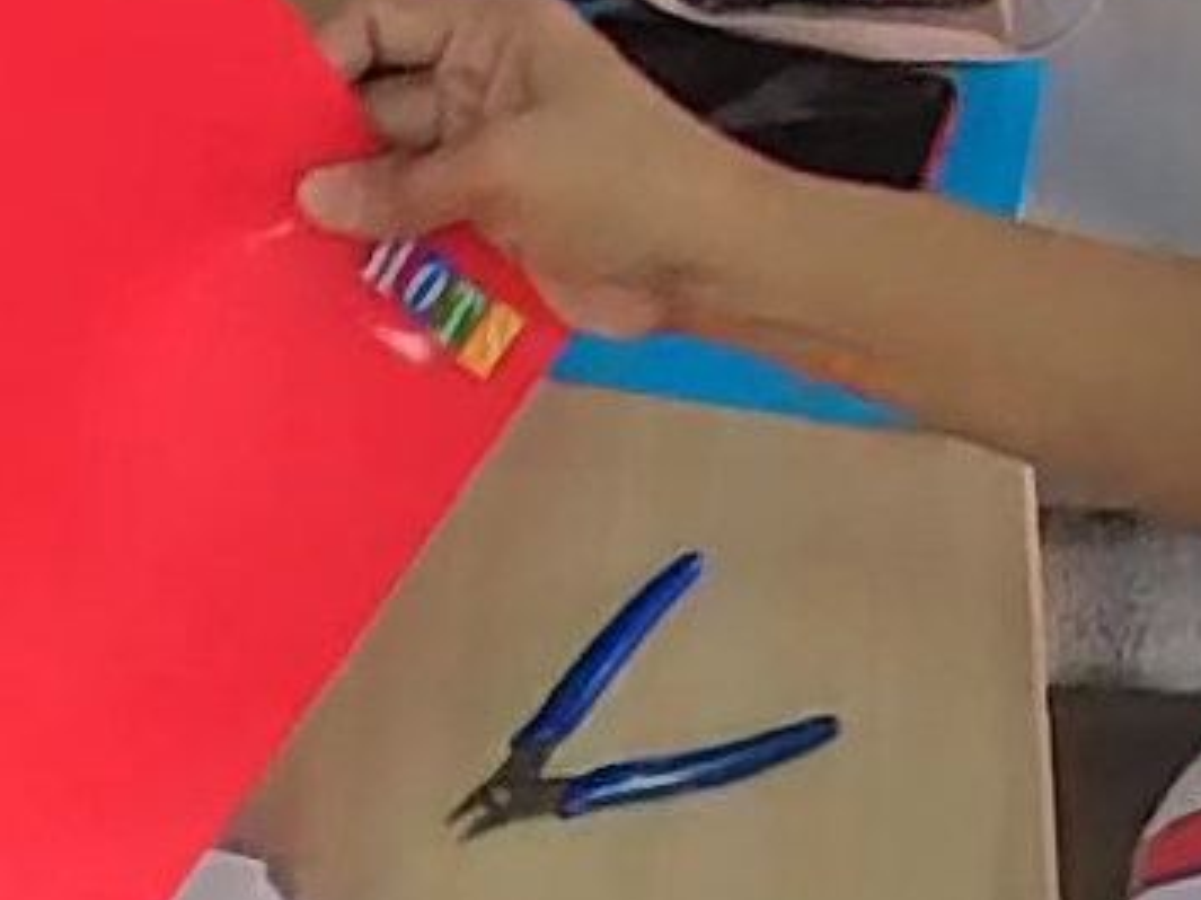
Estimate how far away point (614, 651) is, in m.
0.654
